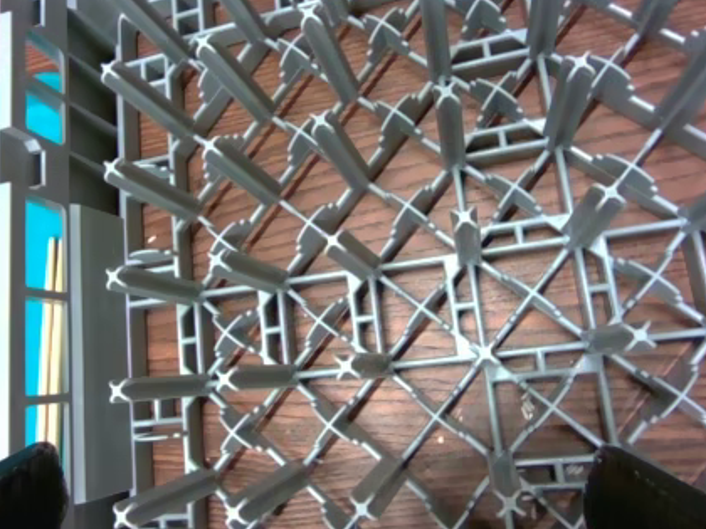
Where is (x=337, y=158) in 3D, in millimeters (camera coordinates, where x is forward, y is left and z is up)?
(263, 8, 51)

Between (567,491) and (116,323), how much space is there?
0.26 m

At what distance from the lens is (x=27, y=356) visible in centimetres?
34.9

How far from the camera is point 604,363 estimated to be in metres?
0.27

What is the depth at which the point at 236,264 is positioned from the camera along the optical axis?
24.8 centimetres

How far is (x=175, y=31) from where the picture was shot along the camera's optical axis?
0.33 metres

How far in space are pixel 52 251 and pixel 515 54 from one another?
0.31m

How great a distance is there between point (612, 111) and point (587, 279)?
9.1cm

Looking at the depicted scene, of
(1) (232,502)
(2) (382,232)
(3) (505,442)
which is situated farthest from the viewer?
(2) (382,232)

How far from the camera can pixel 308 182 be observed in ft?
1.07

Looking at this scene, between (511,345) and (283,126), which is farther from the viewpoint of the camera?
(283,126)

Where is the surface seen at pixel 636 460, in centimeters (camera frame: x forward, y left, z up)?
(8.5, -4.4, -3.0)

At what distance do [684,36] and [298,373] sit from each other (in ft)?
0.88

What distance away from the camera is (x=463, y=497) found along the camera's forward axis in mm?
273

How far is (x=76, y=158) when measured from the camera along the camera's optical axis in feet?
1.00

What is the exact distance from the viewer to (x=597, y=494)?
0.09 meters

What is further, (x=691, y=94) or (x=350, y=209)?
(x=350, y=209)

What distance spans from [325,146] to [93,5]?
20.6 centimetres

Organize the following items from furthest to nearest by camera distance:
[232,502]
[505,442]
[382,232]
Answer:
1. [382,232]
2. [505,442]
3. [232,502]

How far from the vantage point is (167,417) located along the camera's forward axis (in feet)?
1.01

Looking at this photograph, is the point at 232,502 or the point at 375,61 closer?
the point at 232,502

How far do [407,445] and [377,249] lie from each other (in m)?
0.11

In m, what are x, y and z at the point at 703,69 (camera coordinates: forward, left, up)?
(0.225, -0.139, 0.077)
